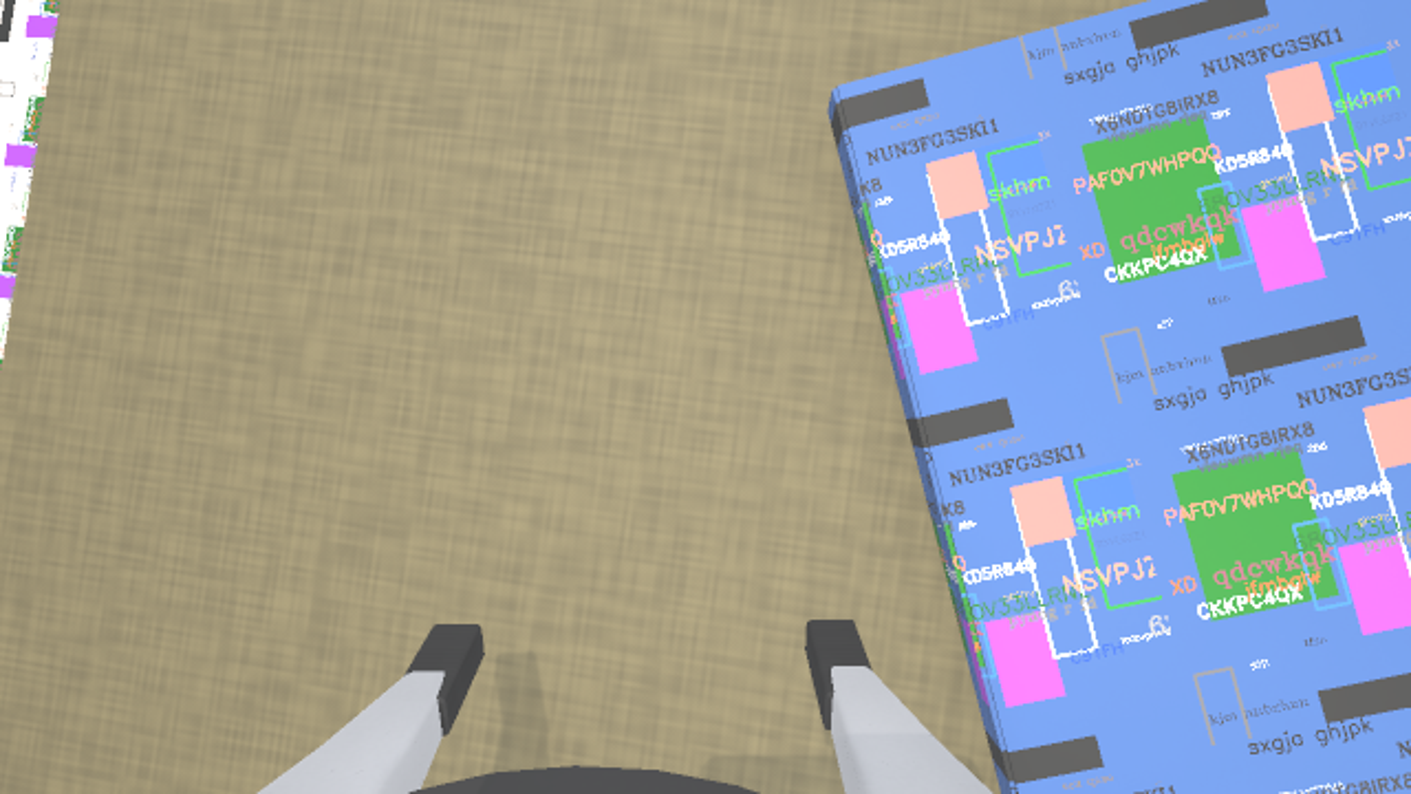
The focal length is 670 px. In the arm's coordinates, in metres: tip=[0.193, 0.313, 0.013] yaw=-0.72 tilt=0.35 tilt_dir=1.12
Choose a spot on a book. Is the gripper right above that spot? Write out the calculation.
Book: pixel (1160, 384)
Where the gripper would land: (662, 605)
Error right in the picture ≈ 0.105 m
Error up in the picture ≈ 0.048 m
Picture right, in the arm's axes = (cos(yaw), sin(yaw)) = (cos(-0.72), sin(-0.72)) = (0.752, -0.659)
Picture up, in the arm's axes = (-sin(yaw), cos(yaw)) = (0.659, 0.752)
Move = error right · picture right + error up · picture up = 0.105 · (0.752, -0.659) + 0.048 · (0.659, 0.752) = (0.111, -0.033) m
Goal = tip + move = (0.193, 0.313) + (0.111, -0.033) = (0.304, 0.280) m
Distance to move = √(0.111² + (-0.033)²) = 0.116 m
Lined up (within 0.02 m)? 0.116 ≥ 0.02, so no
